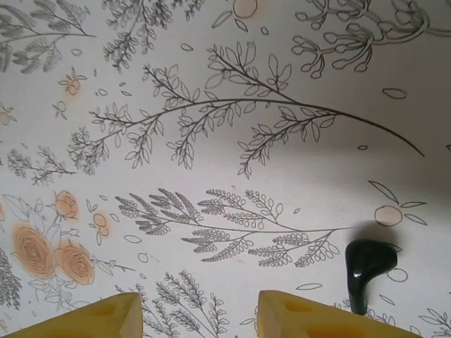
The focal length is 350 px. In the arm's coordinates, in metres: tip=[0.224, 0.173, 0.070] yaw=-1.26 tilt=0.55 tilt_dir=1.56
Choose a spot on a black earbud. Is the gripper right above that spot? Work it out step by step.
Black earbud: at (365, 270)
Spot straight below the gripper: (271, 225)
Gap right in the image ~ 0.037 m
Gap up in the image ~ -0.006 m
Image right, in the arm's axes = (cos(yaw), sin(yaw)) = (cos(-1.26), sin(-1.26)) = (0.306, -0.952)
Image up, in the arm's axes = (-sin(yaw), cos(yaw)) = (0.952, 0.306)
Move = gap right * image right + gap up * image up = 0.037 * (0.306, -0.952) + (-0.006) * (0.952, 0.306) = (0.006, -0.037) m
Goal = tip + move = (0.224, 0.173) + (0.006, -0.037) = (0.230, 0.136) m
Length of the move = sqrt(0.006**2 + (-0.037)**2) = 0.037 m
Lined up (within 0.02 m)? 0.037 >= 0.02, so no
